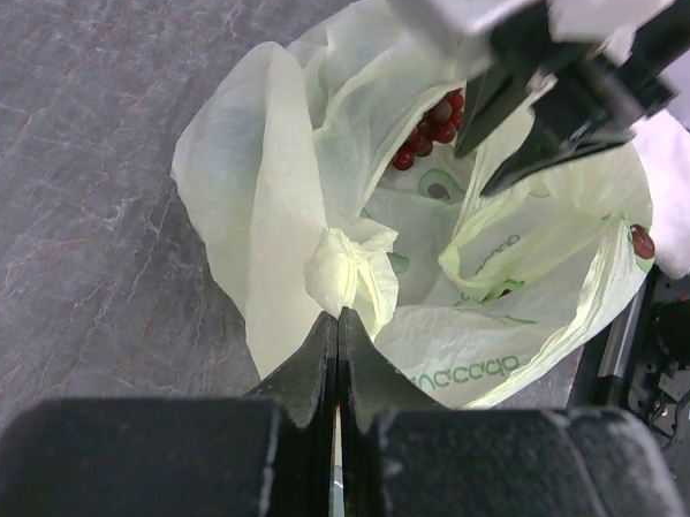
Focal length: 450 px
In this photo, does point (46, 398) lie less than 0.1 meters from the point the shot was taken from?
No

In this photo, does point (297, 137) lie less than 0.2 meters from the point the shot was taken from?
No

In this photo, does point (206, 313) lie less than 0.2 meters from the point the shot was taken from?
No

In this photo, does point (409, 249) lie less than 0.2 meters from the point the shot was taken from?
No

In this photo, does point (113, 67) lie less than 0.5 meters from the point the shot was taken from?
Yes

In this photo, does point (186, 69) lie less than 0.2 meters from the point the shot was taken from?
No

